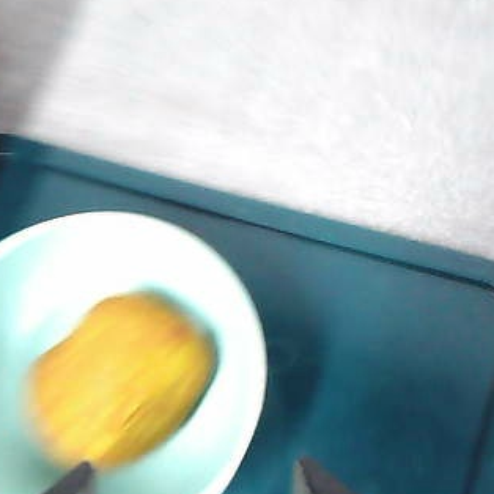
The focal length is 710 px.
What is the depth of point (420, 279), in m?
0.290
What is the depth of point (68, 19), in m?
0.354
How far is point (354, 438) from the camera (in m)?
0.277
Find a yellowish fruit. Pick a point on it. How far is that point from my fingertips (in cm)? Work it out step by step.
Where the fingertips would meet: pixel (197, 484), depth ≈ 12.3 cm
Yellowish fruit: pixel (120, 378), depth ≈ 25.0 cm
Forward = object depth - fingertip depth = 25.0 - 12.3 = 12.7 cm
Right of the fingertips ≈ -2.6 cm
Down from the fingertips ≈ -0.7 cm
Total distance = √(forward² + right² + down²) = √(12.7² + (-2.6)² + (-0.7)²) = 13.0 cm
